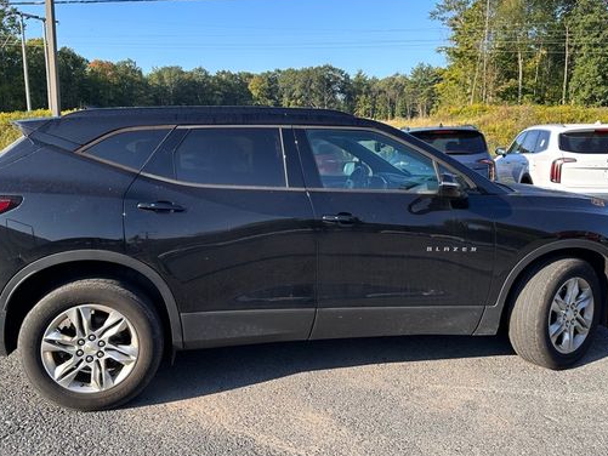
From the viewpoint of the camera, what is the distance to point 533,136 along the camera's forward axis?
9972 millimetres

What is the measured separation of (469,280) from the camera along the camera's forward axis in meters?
3.49

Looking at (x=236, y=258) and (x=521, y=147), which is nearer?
(x=236, y=258)

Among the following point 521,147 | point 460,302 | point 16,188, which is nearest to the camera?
point 16,188

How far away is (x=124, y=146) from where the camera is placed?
10.5ft

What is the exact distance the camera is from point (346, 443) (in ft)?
9.25

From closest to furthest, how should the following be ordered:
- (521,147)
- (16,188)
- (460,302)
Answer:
1. (16,188)
2. (460,302)
3. (521,147)

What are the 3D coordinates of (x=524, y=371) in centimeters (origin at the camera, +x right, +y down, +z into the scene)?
(150, 98, 366)

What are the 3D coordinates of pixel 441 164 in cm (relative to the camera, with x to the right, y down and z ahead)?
(90, -42, 351)

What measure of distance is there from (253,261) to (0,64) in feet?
258

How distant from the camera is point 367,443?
9.27ft

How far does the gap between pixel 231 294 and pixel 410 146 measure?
1.51m

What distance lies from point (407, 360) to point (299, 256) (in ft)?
4.11

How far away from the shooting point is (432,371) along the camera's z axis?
12.0 feet

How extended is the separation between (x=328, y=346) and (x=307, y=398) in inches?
32.0

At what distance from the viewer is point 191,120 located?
330cm

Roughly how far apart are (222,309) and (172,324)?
0.31 m

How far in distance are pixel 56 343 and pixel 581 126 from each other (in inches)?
329

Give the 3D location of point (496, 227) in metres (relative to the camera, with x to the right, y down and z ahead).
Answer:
(1.25, 0.00, 3.48)

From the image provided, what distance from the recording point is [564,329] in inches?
144

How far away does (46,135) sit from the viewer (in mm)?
3191
